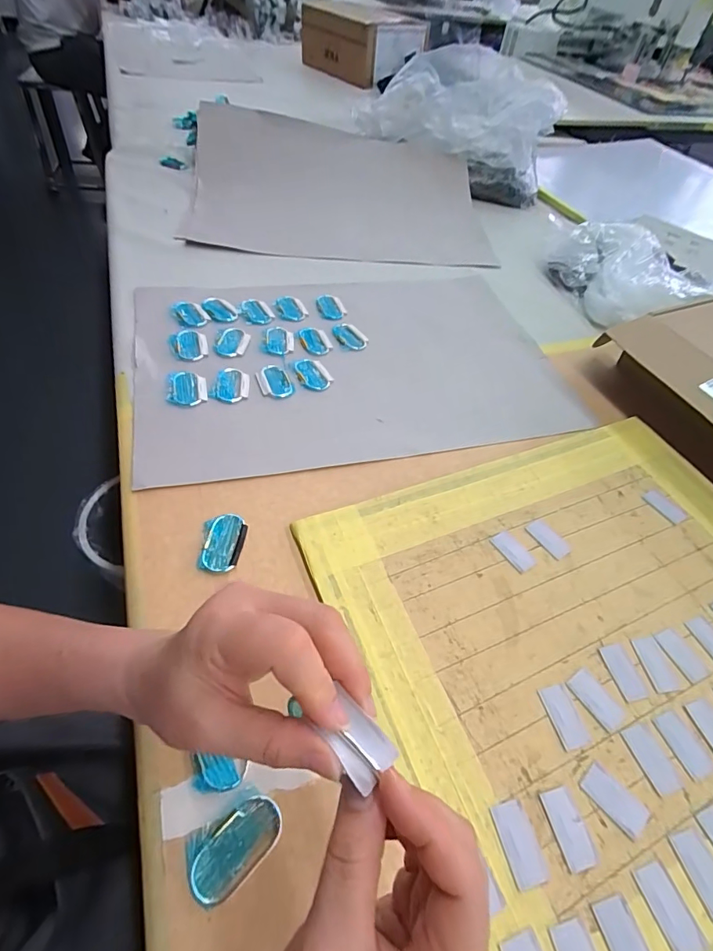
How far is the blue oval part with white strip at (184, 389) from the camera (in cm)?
51.4
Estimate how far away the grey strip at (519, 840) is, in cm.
28.6
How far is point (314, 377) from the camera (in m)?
0.559
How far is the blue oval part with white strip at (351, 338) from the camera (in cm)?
62.3
